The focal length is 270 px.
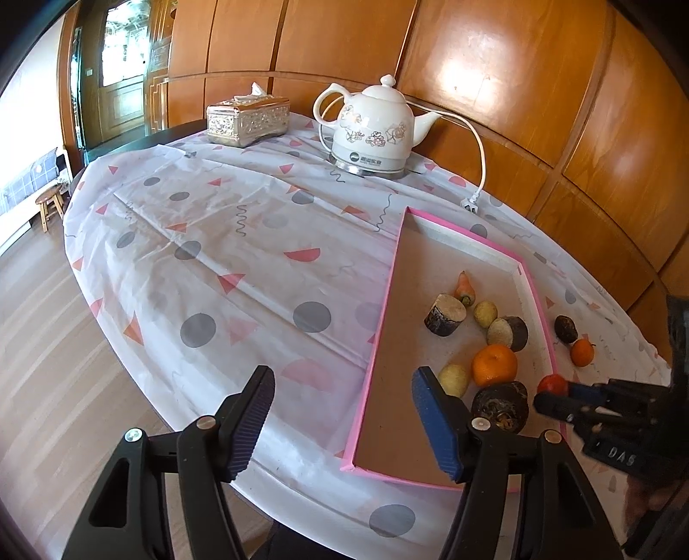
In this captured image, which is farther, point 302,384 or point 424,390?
point 302,384

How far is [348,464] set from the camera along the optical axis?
12.2cm

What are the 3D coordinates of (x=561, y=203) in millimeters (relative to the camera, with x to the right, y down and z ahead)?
(451, -198, 379)

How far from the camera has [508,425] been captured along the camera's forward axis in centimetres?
14.2

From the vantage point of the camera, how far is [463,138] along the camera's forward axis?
0.427 meters

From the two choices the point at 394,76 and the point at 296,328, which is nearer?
the point at 296,328

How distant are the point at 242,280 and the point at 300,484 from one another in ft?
0.567

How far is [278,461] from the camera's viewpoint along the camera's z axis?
0.147 metres

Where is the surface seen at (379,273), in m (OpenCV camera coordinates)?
(0.037, -0.026, 0.265)

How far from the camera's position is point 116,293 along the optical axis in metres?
0.197

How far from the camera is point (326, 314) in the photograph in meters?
0.217

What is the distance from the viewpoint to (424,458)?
150 millimetres

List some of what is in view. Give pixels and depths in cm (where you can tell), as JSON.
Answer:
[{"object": "silver tissue box", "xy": [247, 118], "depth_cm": 42.0}, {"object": "white kettle", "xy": [374, 129], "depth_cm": 36.9}, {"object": "tray", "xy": [389, 293]}]

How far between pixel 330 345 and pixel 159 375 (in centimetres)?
14.4

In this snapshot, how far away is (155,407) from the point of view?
162 mm

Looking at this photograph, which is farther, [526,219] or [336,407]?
[526,219]

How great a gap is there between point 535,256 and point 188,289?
0.484m

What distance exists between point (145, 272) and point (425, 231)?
0.328 m
